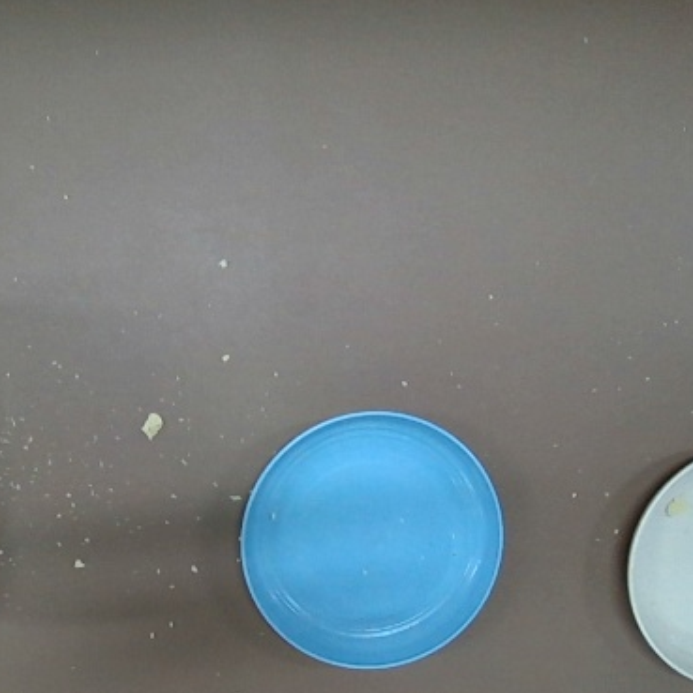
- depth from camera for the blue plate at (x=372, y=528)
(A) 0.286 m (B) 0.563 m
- B
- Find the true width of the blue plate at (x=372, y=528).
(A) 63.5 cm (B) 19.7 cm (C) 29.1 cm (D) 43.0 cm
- B
